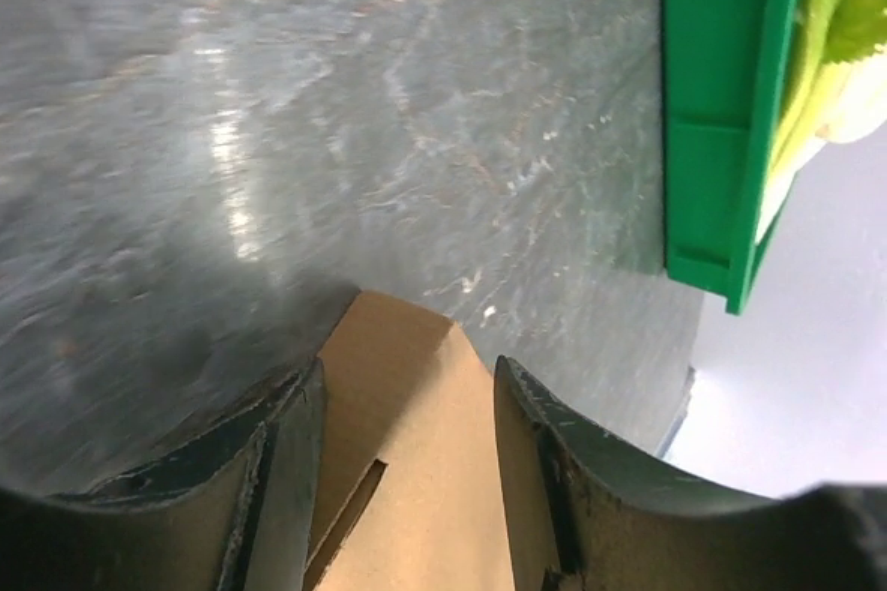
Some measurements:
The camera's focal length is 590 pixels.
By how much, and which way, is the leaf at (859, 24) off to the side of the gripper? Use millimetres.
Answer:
205 right
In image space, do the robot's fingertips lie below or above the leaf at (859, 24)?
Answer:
below
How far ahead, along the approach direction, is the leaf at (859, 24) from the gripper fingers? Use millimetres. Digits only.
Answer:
183
